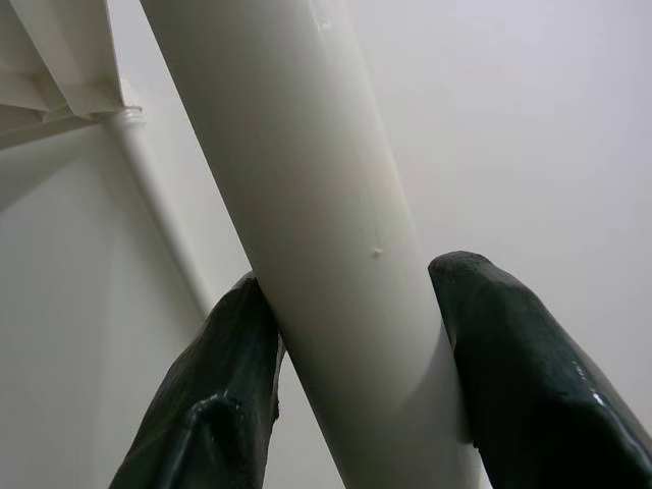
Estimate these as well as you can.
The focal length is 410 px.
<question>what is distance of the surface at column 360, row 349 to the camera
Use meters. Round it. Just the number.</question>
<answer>0.07</answer>
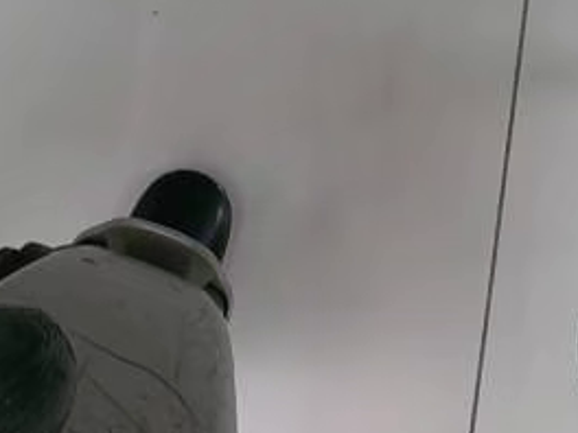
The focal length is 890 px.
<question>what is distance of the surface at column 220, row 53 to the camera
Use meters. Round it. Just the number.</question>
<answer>0.58</answer>
